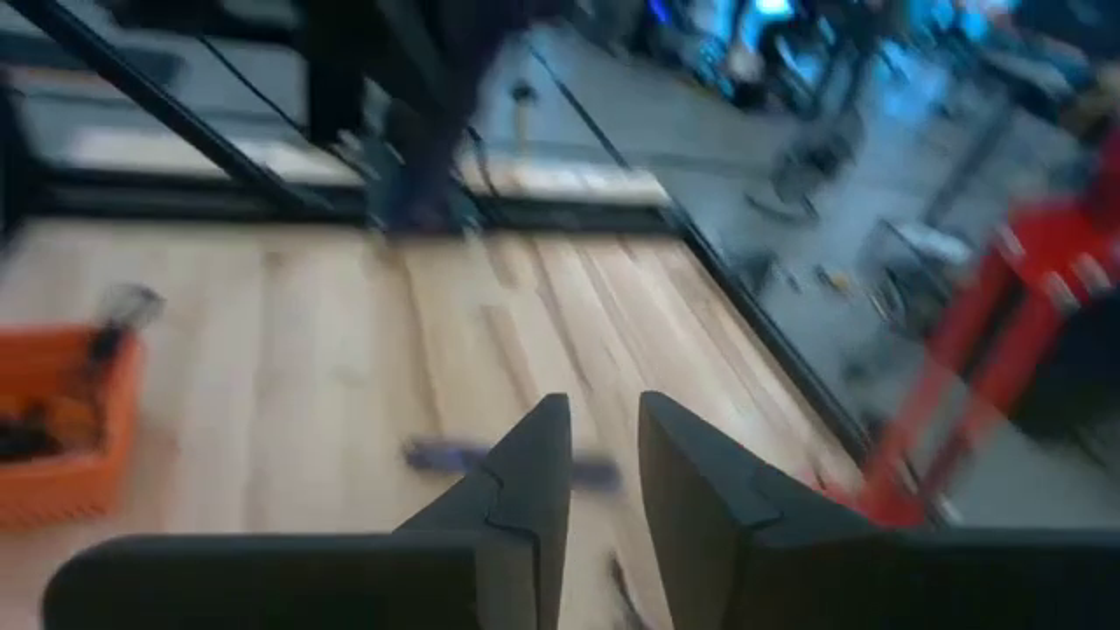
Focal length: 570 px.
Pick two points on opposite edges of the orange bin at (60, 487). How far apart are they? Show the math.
Physical size ~ 11.9 cm
Edges: (71, 326), (71, 517)
Apparent size = 517 - 326 = 191 px
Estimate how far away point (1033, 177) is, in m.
3.651
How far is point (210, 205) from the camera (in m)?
0.575
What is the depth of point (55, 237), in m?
0.512
